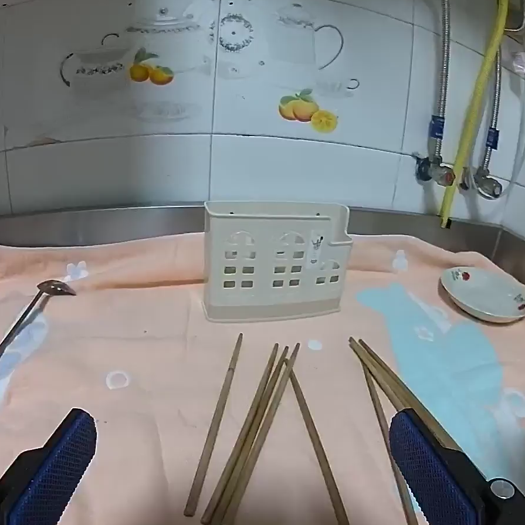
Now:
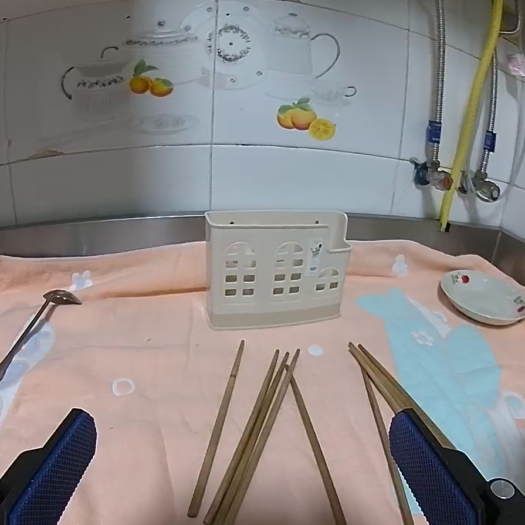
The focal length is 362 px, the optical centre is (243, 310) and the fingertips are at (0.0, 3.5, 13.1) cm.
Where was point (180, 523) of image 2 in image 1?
[176, 522]
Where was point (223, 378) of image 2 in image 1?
[221, 371]
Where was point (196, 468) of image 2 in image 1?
[193, 464]
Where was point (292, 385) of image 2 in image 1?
[291, 379]
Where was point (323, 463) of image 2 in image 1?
[324, 460]
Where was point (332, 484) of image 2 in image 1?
[334, 481]
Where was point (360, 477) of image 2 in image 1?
[362, 474]
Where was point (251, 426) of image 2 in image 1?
[250, 421]
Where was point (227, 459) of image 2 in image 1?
[225, 455]
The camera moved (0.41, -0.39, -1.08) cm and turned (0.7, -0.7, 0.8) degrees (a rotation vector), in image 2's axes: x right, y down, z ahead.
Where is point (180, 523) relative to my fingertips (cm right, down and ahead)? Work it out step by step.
Same point in image 1: (176, 522)
Lens distortion: too large to triangulate
Depth ≈ 24.0 cm
Right of the camera ≈ -4.9 cm
Down from the camera ≈ 16.4 cm
From the fingertips = (right, down, depth) - fingertips = (-4.9, 16.4, 24.0) - (0.0, 3.5, 13.1) = (-4.9, 12.9, 10.9) cm
Between the fingers? no
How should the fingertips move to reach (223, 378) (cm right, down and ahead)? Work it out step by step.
Same point in image 1: (221, 371)
Lens distortion: small
With the camera's turn undone = (221, 371) rotated by (-0.7, 0.7, -0.8) degrees = (226, 376)
Parallax in x = 226 - 223 = 3 px, too small to triangulate
Depth ≈ 39.4 cm
Right of the camera = (x - centre x) · depth / focal length = (223 - 243) · 39.4 / 362 = -2.2 cm
Down from the camera = (y - centre y) · depth / focal length = (378 - 310) · 39.4 / 362 = 7.4 cm
From the fingertips = (right, down, depth) - fingertips = (-2.2, 7.4, 39.4) - (0.0, 3.5, 13.1) = (-2.2, 3.9, 26.3) cm
Between the fingers? no
